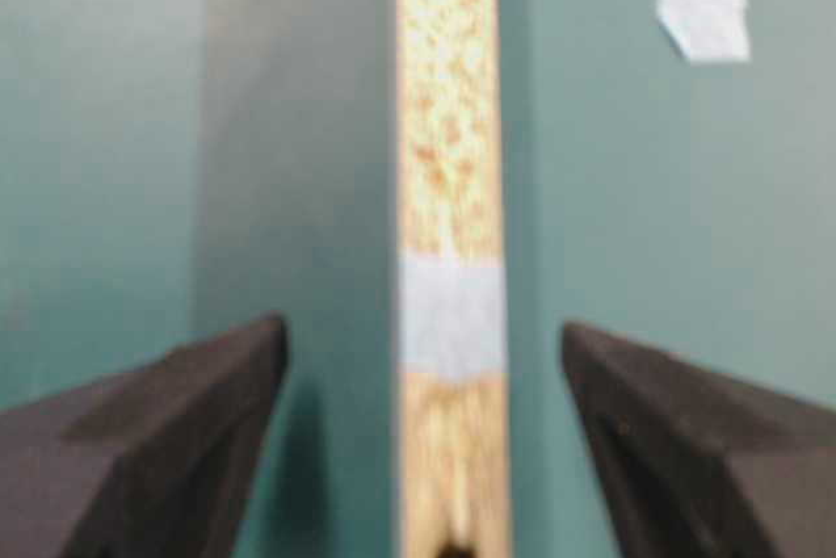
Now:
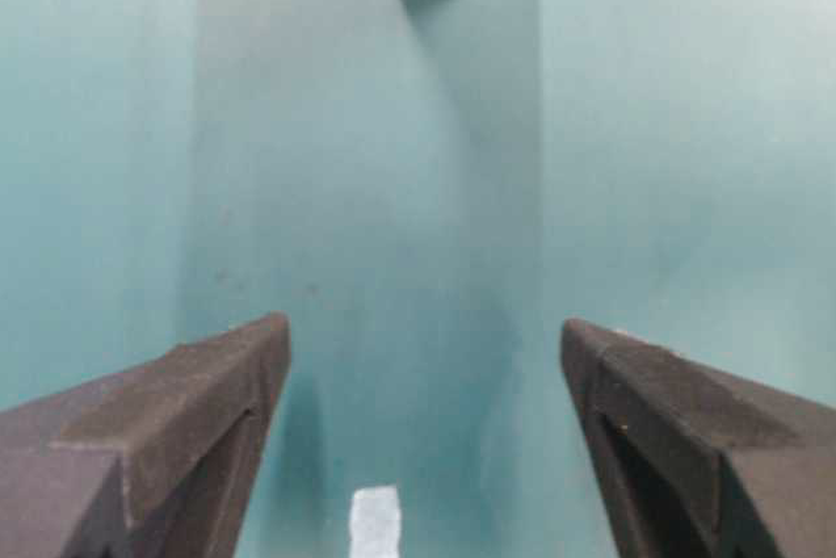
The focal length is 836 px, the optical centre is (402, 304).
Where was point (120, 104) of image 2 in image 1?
out of view
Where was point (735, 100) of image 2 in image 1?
out of view
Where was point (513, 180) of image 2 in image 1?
out of view
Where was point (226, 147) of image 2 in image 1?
out of view
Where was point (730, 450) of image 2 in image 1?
on the gripper
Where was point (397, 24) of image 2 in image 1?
out of view
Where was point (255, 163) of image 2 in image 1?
out of view
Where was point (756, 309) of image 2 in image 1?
out of view
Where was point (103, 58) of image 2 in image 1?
out of view
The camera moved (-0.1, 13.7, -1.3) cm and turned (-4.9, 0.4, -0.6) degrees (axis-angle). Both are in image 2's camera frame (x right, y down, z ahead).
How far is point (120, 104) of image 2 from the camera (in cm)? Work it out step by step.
Same point in image 1: out of view, so can't triangulate
Depth ≈ 18.1 cm
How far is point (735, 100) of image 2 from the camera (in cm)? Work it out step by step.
Same point in image 1: out of view, so can't triangulate
Depth ≈ 18.9 cm
